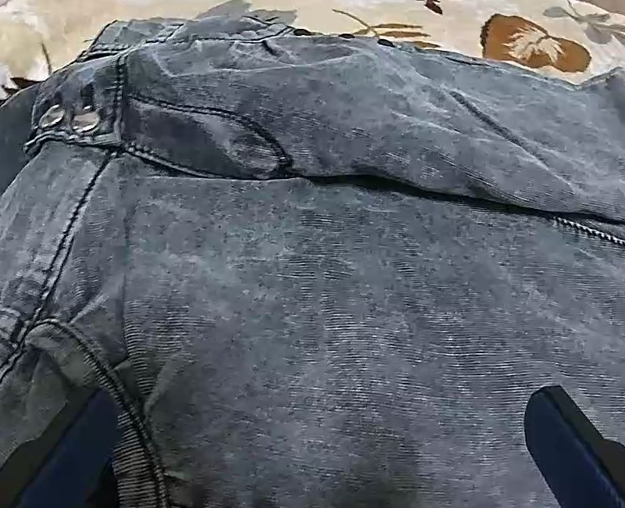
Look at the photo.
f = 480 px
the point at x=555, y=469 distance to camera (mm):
88
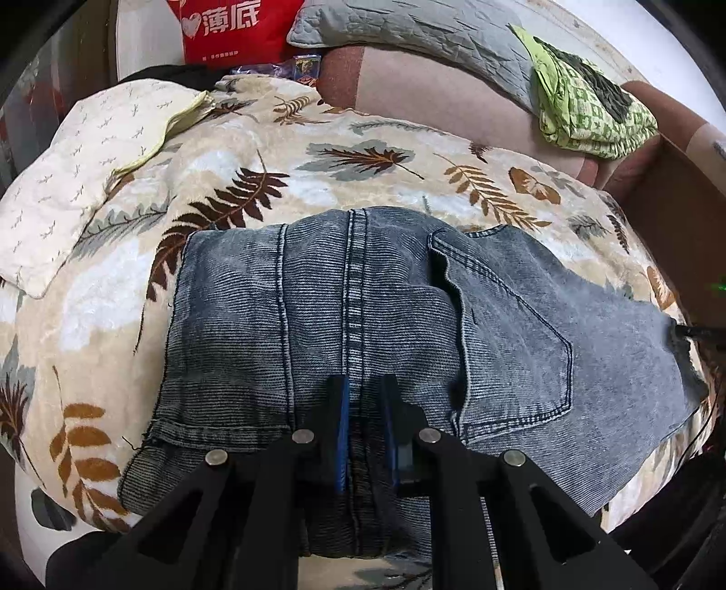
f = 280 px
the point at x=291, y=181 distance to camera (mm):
242
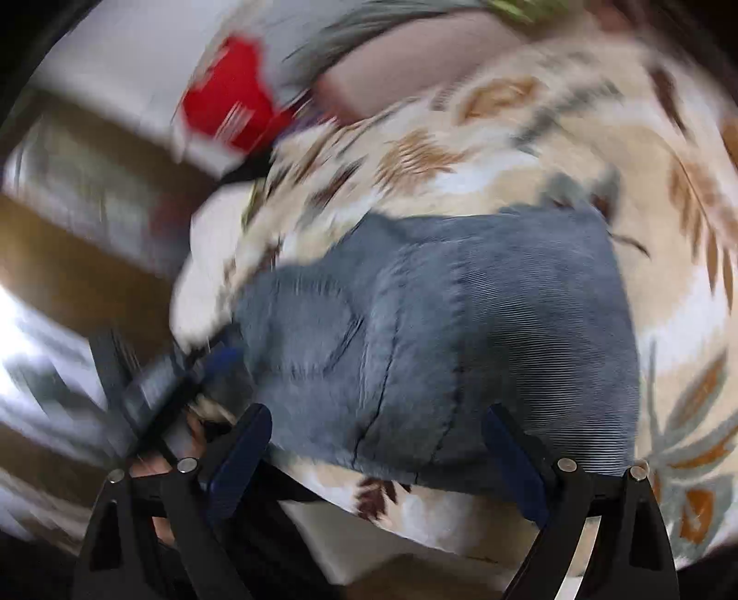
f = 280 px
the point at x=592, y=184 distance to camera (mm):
161
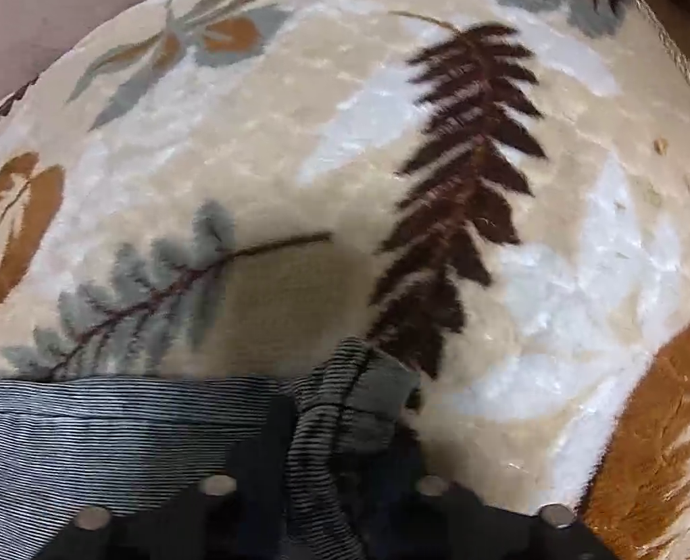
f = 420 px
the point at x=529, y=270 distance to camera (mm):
127
